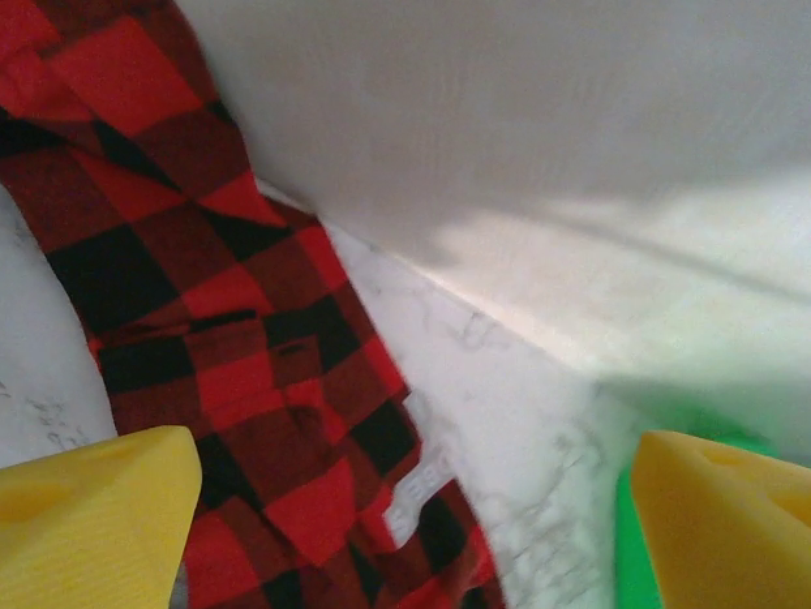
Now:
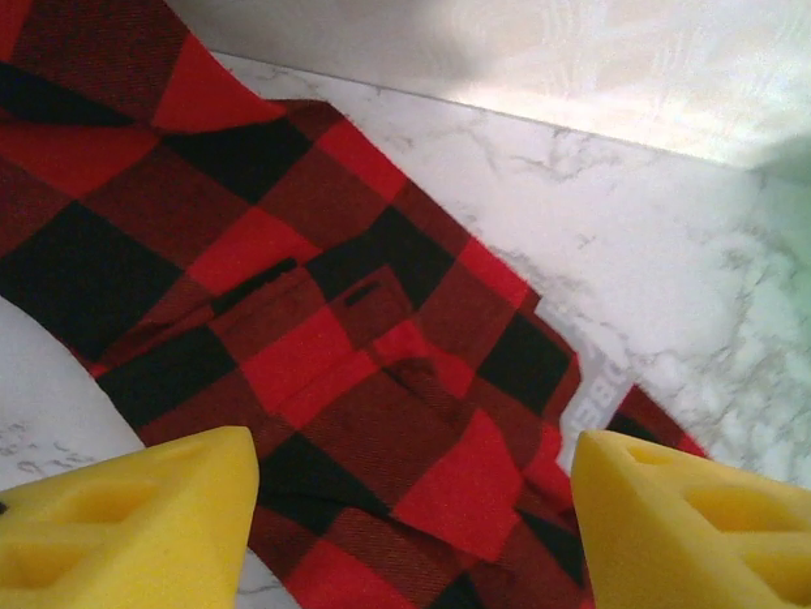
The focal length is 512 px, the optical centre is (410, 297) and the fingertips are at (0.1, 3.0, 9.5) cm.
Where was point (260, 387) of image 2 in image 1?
[203, 393]
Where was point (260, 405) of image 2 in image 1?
[200, 405]
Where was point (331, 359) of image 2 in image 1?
[256, 389]
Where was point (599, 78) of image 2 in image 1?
[511, 297]
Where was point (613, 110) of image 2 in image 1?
[515, 315]
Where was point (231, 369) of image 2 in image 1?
[189, 374]
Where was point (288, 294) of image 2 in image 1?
[244, 334]
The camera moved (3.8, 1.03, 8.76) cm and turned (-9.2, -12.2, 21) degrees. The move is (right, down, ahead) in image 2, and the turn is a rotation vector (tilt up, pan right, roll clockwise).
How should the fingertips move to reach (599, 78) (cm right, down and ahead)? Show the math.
Same point in image 1: (511, 297)
Lens distortion: small
With the camera's turn undone = (511, 297) rotated by (9.2, 12.2, -21) degrees = (609, 152)
Disparity in y = 152 - 78 = 74 px
Pixels from centre = 152 - 297 = -145 px
Depth = (focal length * move down - pixels from centre * move ahead) / disparity = (512 * 1.03 - (-145) * 8.76) / 74 = (527.36 - (-1270.2)) / 74 = 1797.56 / 74 = 24.3 cm
Right of the camera ≈ 9.1 cm
Down from the camera ≈ -10.5 cm
Offset = (right, down, depth) - fingertips = (9.1, -10.5, 24.3) - (0.1, 3.0, 9.5) = (9.0, -13.5, 14.8) cm
If I closed now, would that point be between the fingertips? no
